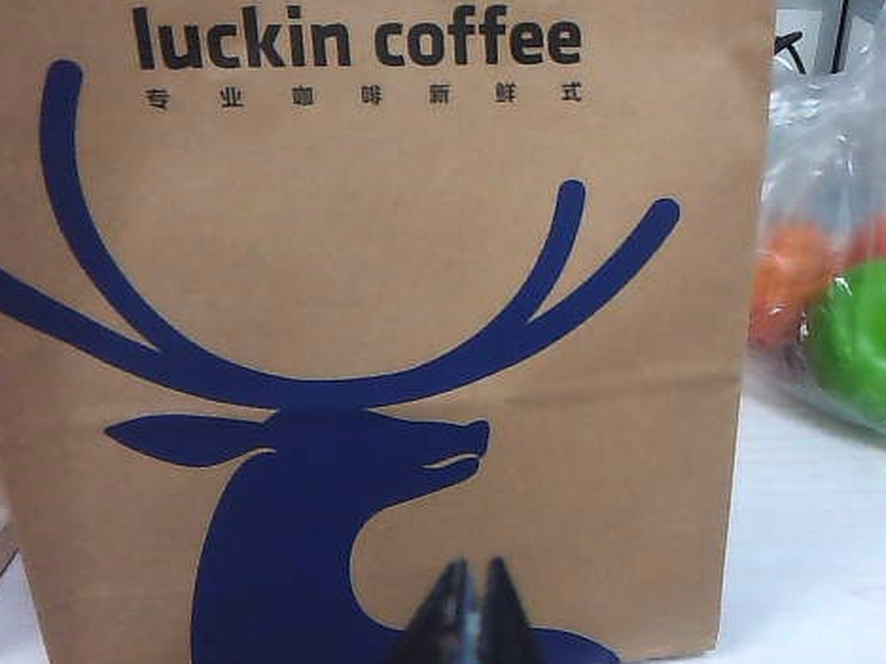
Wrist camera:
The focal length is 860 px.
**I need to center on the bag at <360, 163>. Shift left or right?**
left

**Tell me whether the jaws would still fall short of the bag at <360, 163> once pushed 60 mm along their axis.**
yes

